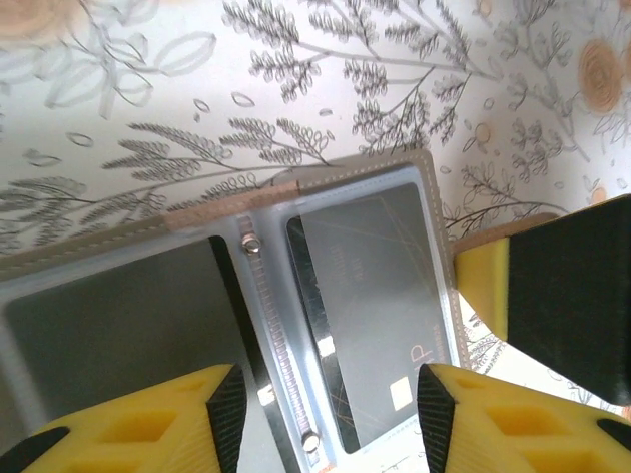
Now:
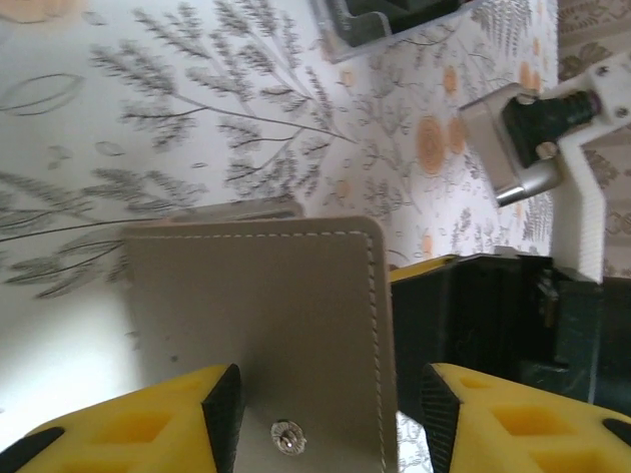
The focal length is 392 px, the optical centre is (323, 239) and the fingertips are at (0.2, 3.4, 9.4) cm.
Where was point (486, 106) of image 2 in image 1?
out of view
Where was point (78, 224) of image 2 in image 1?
[220, 171]
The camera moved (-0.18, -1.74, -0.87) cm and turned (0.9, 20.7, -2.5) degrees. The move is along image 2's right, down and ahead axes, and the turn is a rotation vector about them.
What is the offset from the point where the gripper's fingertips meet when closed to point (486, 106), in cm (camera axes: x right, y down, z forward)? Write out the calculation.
Same point in image 1: out of view, so can't triangulate
Depth ~ 13.5 cm
Right of the camera = (x - centre x) * depth / focal length = (486 - 323) * 13.5 / 392 = 5.6 cm
Down from the camera = (y - centre y) * depth / focal length = (106 - 239) * 13.5 / 392 = -4.6 cm
From the fingertips = (right, down, depth) - fingertips = (5.6, -4.6, 13.5) - (0.2, 3.4, 9.4) = (5.4, -8.0, 4.1) cm
Would the fingertips close on that exact spot? no
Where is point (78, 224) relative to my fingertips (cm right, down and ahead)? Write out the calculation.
Same point in image 1: (220, 171)
Lens distortion: small
Corrected for the turn = (220, 171) rotated by (-0.9, -20.7, 2.5) degrees = (49, 157)
Parallax in y = 157 - 224 = -67 px
Pixels from centre = 157 - 239 = -82 px
Depth = (focal length * move down - pixels from centre * move ahead) / parallax = (392 * (-1.74) - (-82) * (-0.87)) / (-67) = (-682.08 - 71.34) / (-67) = -753.42 / (-67) = 11.2 cm
Right of the camera = (x - centre x) * depth / focal length = (78 - 323) * 11.2 / 392 = -7.0 cm
Down from the camera = (y - centre y) * depth / focal length = (224 - 239) * 11.2 / 392 = -0.4 cm
From the fingertips = (right, down, depth) - fingertips = (-7.0, -0.4, 11.2) - (0.2, 3.4, 9.4) = (-7.2, -3.8, 1.8) cm
Would the fingertips close on that exact spot? no
